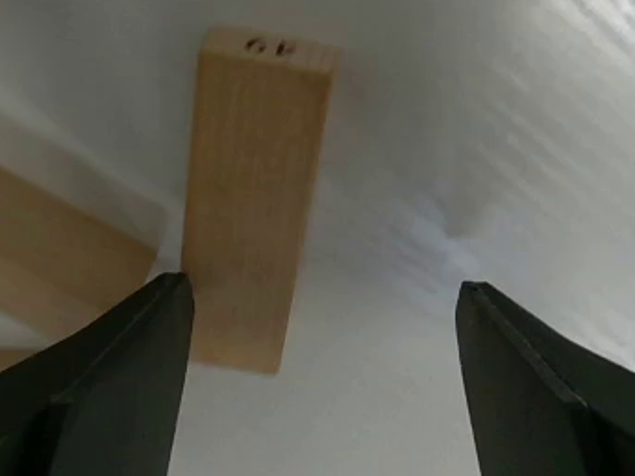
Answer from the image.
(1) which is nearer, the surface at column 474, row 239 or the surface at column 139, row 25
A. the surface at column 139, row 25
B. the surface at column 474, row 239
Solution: A.
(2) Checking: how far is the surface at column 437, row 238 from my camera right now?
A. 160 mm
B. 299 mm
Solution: A.
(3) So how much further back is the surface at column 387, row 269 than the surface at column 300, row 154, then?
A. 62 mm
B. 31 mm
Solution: B.
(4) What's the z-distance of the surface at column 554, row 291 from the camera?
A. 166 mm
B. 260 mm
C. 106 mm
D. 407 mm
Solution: A.
